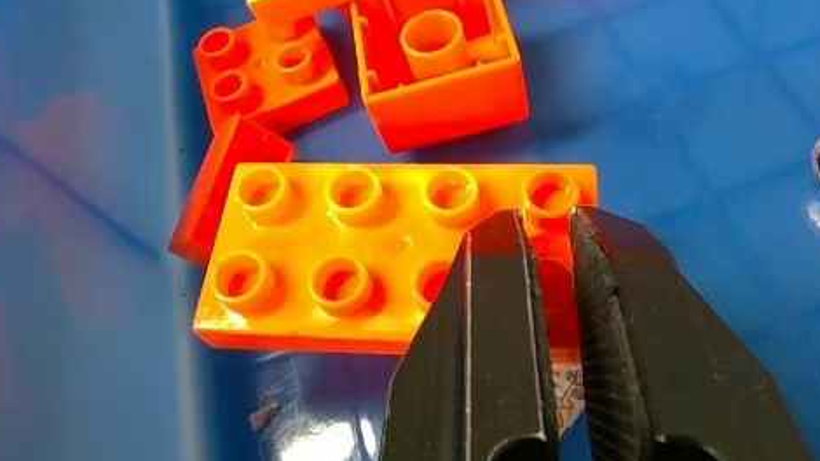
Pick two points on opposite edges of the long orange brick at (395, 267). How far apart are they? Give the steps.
True size ≈ 3.1 cm
Endpoints: (395, 353), (396, 165)
Size in the image = √((396 − 395)² + (353 − 165)²) = 188 px
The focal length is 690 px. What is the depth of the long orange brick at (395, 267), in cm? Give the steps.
Depth = focal length × true size / size in the image = 690 × 3.1 / 188 = 11.4 cm
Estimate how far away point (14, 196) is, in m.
0.11
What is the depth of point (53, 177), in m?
0.12
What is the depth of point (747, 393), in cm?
6.3
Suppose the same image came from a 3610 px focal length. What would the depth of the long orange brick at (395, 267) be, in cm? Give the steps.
Depth = focal length × true size / size in the image = 3610 × 3.1 / 188 = 59.5 cm
